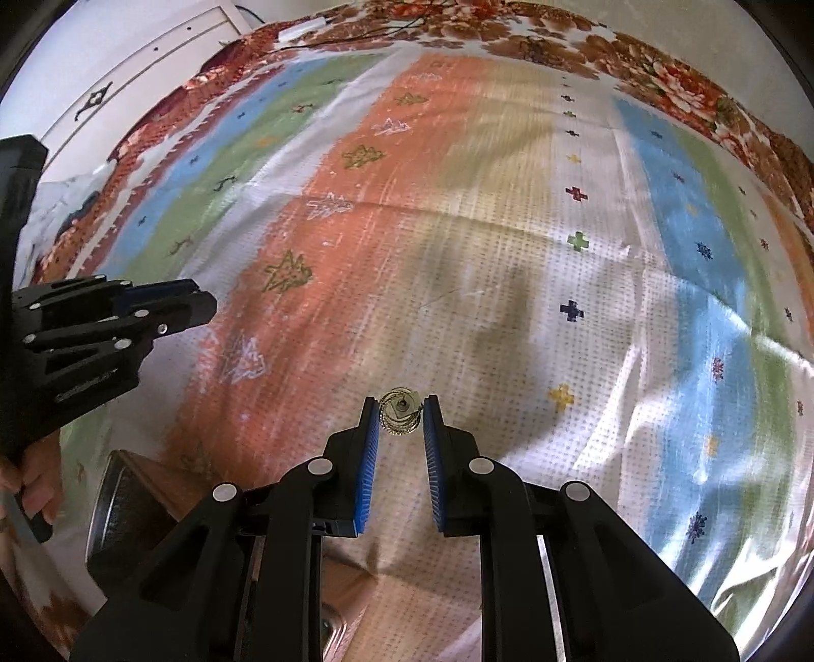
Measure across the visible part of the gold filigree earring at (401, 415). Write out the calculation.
Physical span ≈ 1.9 cm
Opposite edges: (401, 387), (401, 435)
Apparent span = 435 − 387 = 48 px
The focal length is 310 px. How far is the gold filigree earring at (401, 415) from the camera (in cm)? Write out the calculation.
Depth = focal length × physical span / apparent span = 310 × 1.9 / 48 = 12.3 cm
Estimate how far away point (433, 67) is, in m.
0.337
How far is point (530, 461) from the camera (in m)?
0.141
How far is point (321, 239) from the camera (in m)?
0.216
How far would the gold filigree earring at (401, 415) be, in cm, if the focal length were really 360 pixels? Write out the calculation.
Depth = focal length × physical span / apparent span = 360 × 1.9 / 48 = 14.2 cm
